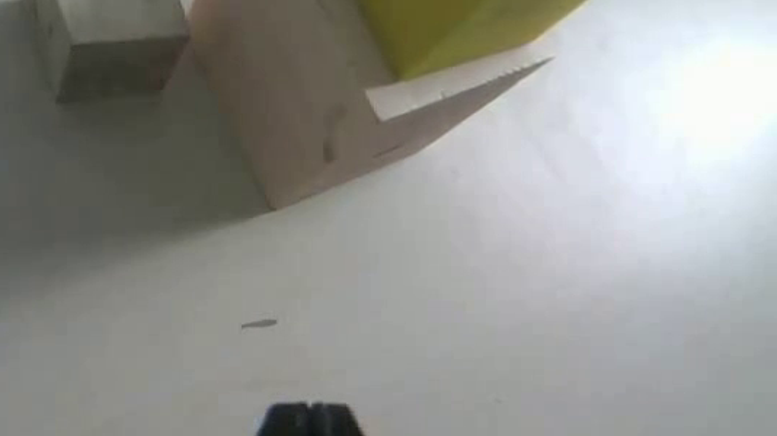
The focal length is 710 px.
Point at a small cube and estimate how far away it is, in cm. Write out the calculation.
Pixel: (105, 22)
Opposite edges: (35, 26), (186, 26)
Span in pixels = 186 - 35 = 151 px
True span ~ 5.0 cm
Distance = focal length * true span / span in pixels = 710 * 5.0 / 151 = 23.5 cm
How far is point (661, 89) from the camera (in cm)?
38.5
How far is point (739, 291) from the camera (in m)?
0.371
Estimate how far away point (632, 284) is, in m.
0.339
